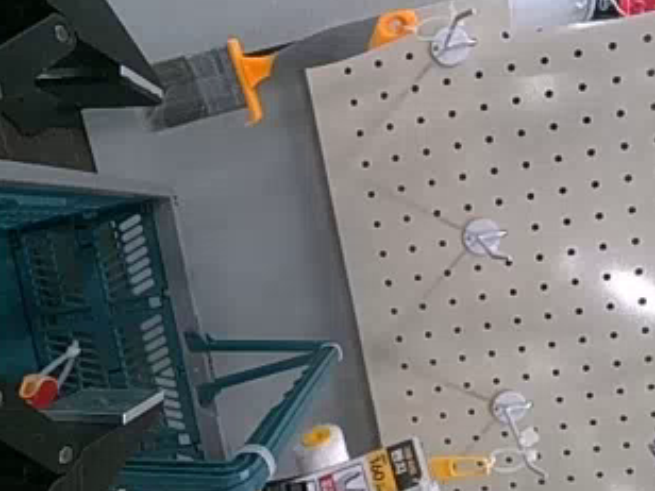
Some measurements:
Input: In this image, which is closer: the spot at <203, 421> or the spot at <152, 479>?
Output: The spot at <152, 479>.
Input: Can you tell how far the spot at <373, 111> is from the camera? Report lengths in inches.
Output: 16.8 inches.
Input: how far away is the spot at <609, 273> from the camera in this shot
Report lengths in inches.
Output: 15.8 inches.
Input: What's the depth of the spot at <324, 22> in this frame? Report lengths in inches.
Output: 18.0 inches.
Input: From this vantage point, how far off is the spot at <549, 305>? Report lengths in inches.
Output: 16.4 inches.
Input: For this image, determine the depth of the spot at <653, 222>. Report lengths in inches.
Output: 15.3 inches.
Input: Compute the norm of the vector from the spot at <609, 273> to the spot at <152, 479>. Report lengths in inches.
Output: 15.7 inches.
